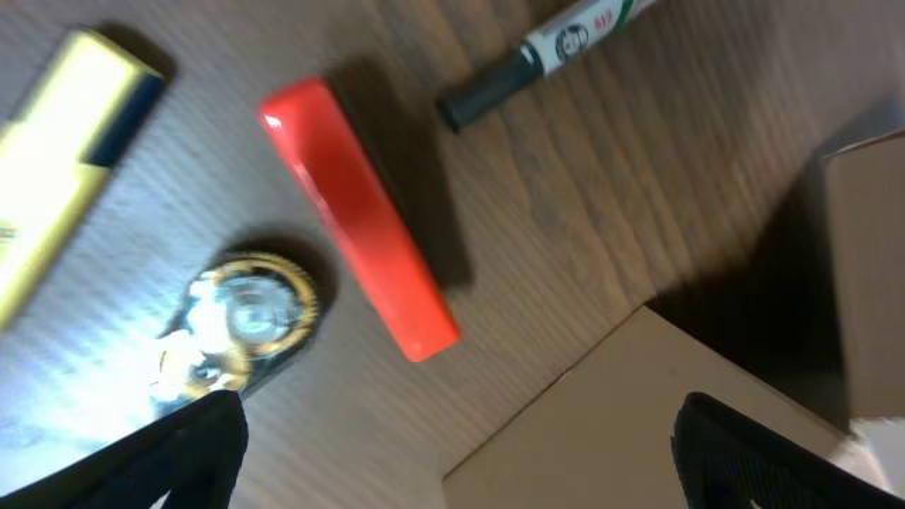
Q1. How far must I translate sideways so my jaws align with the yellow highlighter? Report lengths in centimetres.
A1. 11.1 centimeters to the left

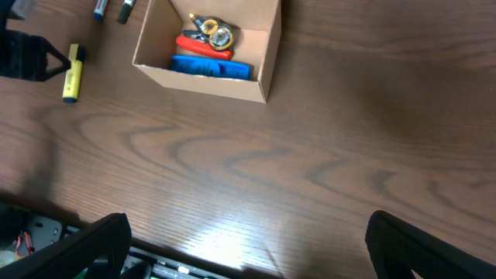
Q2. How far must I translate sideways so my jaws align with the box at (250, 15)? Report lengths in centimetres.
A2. 0.5 centimeters to the right

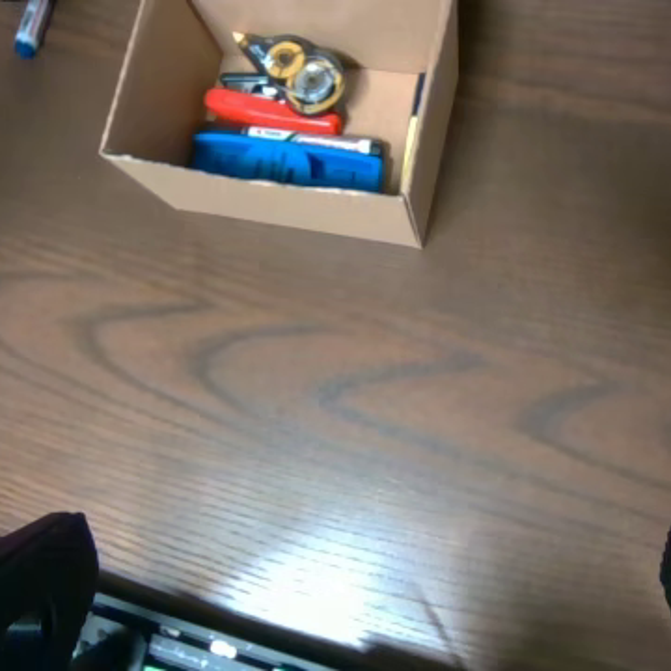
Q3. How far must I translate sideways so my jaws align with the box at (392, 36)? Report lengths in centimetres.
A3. 1.0 centimeters to the right

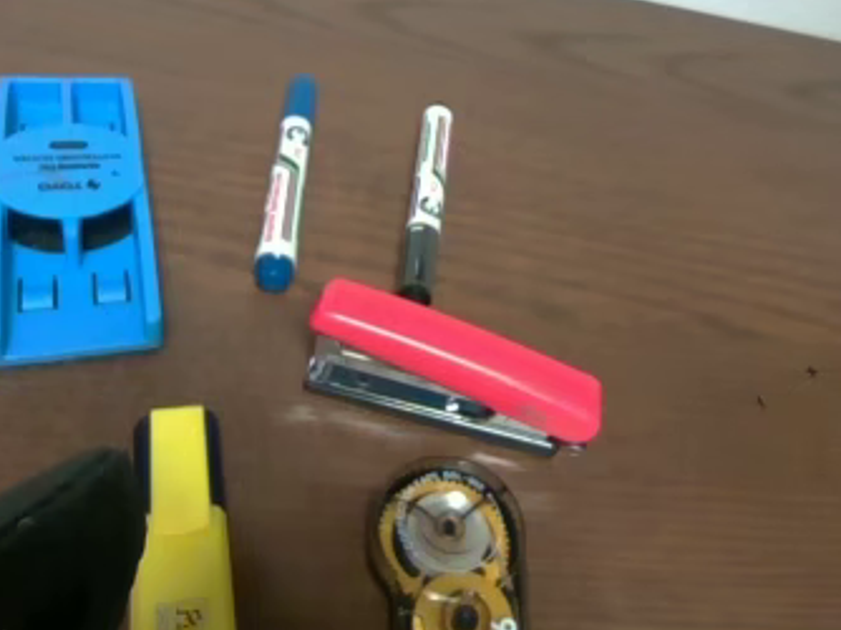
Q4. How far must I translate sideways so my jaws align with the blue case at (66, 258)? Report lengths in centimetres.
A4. 15.5 centimeters to the left

